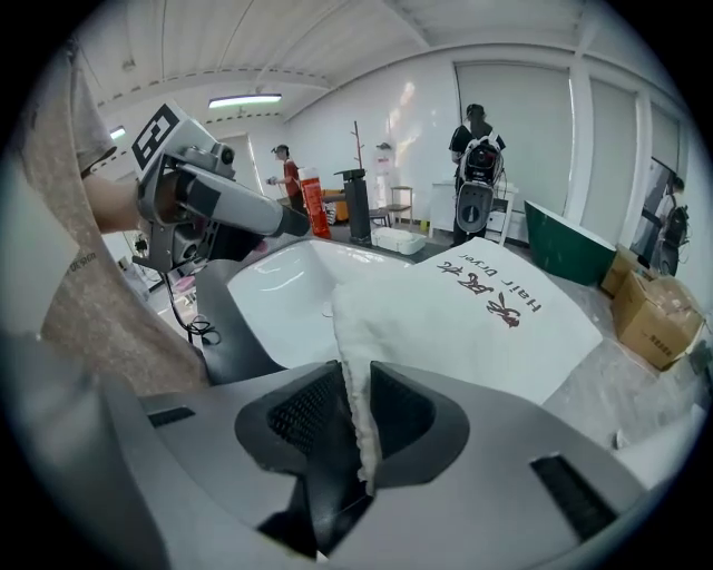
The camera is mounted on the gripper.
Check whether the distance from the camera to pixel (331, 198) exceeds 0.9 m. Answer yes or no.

No

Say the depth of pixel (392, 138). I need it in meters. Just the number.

2.23

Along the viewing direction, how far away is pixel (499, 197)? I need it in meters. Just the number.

1.43

